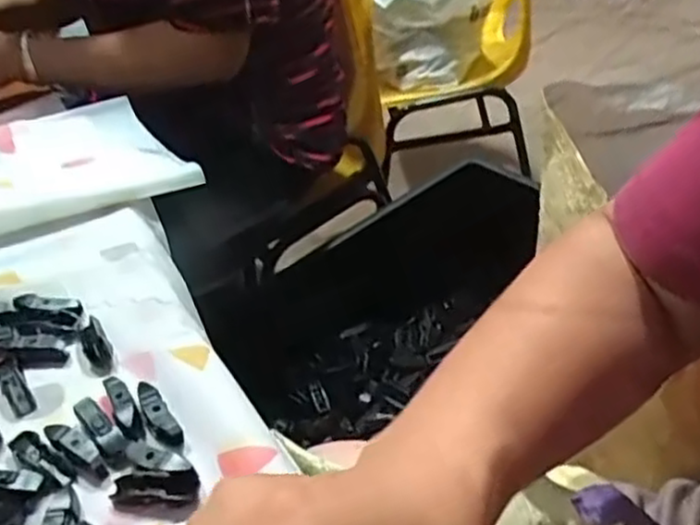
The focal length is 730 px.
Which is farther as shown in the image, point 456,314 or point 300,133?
point 456,314

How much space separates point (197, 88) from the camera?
0.861 meters

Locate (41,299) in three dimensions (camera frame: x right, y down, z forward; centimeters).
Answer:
(-23.4, 2.8, 54.8)

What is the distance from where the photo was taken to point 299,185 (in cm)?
94.6

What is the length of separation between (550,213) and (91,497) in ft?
1.201

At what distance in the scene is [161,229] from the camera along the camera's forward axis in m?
0.661

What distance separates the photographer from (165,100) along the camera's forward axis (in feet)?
2.785

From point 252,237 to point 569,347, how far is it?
742mm

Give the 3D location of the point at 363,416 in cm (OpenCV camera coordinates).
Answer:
(1.7, 19.5, 91.8)

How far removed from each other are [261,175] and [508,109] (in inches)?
26.04

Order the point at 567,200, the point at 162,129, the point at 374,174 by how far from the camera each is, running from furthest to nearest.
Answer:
the point at 374,174, the point at 162,129, the point at 567,200

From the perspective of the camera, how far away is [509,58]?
1326mm

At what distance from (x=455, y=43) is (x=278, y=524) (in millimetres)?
1280

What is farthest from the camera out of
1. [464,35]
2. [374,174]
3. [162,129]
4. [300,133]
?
[464,35]

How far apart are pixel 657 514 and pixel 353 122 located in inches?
27.67

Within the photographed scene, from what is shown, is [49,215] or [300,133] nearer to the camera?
[49,215]

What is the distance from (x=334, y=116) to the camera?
99.1 centimetres

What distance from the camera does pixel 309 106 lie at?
0.955 meters

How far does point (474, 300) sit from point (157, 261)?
27.83 inches

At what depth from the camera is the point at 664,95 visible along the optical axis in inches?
22.79

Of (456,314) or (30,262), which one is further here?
(456,314)

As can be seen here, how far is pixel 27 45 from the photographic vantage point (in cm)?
80.7

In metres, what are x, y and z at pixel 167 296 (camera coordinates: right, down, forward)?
(-0.137, 0.025, 0.544)
